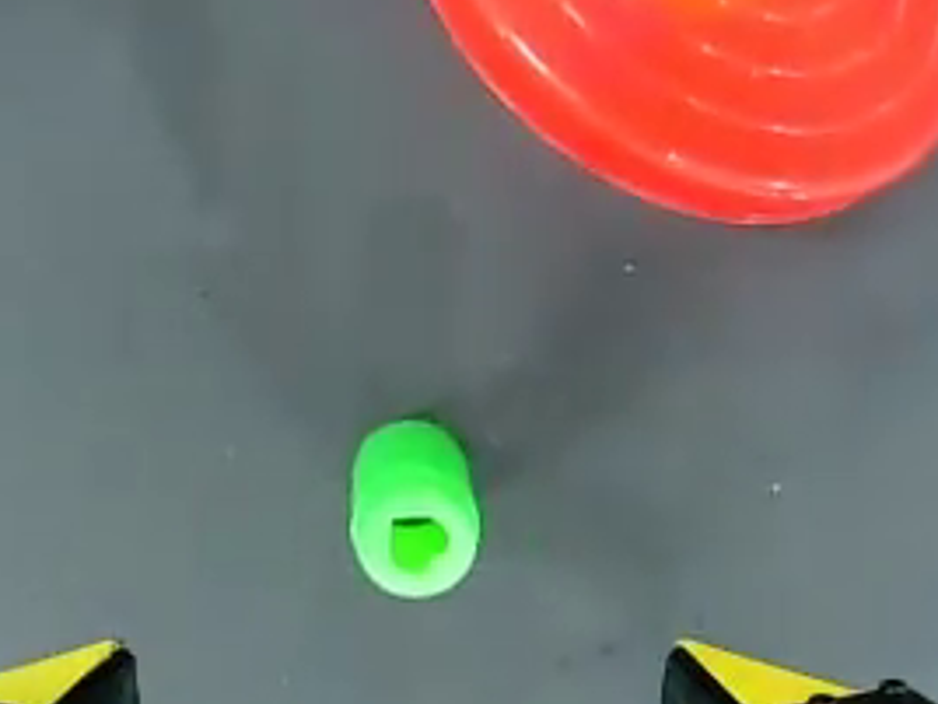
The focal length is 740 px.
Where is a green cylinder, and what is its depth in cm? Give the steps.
Pixel: (411, 506)
Endpoints: (351, 507), (477, 507)
Span in the image = 477 - 351 = 126 px
Physical span ≈ 2.2 cm
Depth = focal length × physical span / span in the image = 740 × 2.2 / 126 = 12.9 cm
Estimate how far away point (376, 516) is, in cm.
12.7
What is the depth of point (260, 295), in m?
0.177
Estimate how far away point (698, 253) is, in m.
0.177
